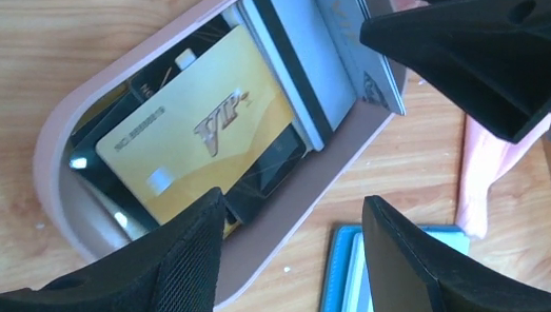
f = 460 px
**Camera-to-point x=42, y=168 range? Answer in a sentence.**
The depth is 6in.

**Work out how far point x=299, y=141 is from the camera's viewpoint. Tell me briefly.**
Around 9in.

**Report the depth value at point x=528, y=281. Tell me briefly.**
19in.

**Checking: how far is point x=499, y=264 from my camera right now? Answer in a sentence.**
It's roughly 17in from the lens.

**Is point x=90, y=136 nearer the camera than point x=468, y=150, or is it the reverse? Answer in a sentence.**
Point x=90, y=136 sits closer.

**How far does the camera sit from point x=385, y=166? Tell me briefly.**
About 12in from the camera.

